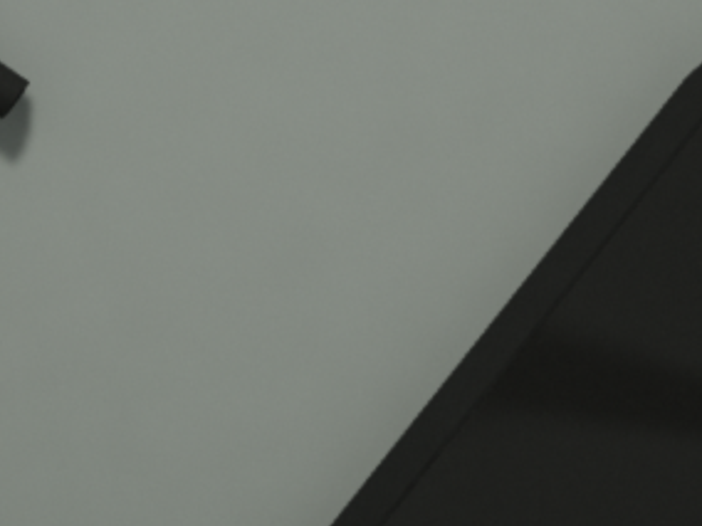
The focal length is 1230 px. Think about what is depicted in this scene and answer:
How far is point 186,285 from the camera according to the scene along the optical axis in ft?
0.41

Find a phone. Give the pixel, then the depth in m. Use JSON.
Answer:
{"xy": [688, 465], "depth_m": 0.129}

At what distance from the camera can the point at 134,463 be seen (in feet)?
0.42

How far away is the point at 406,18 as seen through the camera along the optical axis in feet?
0.41

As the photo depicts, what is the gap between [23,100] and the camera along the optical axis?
0.396ft
